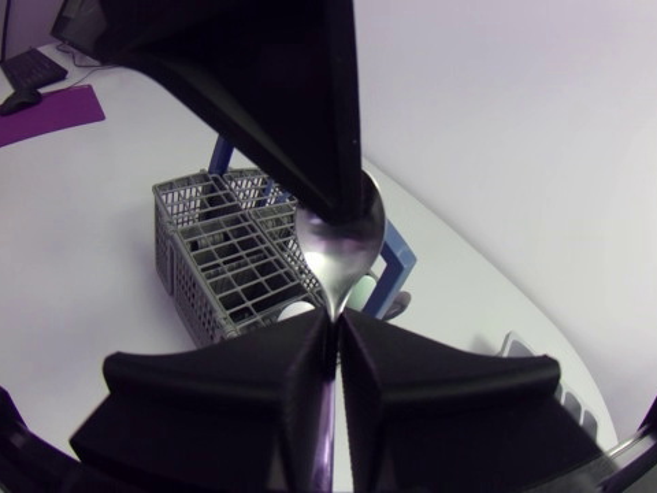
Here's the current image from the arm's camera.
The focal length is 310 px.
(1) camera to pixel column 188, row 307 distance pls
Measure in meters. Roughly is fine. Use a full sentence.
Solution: From where the picture was taken, pixel column 188, row 307 is about 0.27 meters away.
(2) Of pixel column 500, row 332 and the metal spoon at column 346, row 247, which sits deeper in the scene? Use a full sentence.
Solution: Of pixel column 500, row 332 and the metal spoon at column 346, row 247, the one farther from the camera is pixel column 500, row 332.
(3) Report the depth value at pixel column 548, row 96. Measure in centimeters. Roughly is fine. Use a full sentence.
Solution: Along the camera's viewing axis, pixel column 548, row 96 is 46 centimeters out.
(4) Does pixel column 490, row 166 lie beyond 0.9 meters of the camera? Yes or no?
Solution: no
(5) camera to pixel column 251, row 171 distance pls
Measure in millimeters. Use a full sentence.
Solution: The depth of pixel column 251, row 171 is 330 millimeters.
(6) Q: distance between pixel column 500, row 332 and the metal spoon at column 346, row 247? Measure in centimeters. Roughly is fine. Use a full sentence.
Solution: A straight line from pixel column 500, row 332 to the metal spoon at column 346, row 247 would be 53 centimeters long.
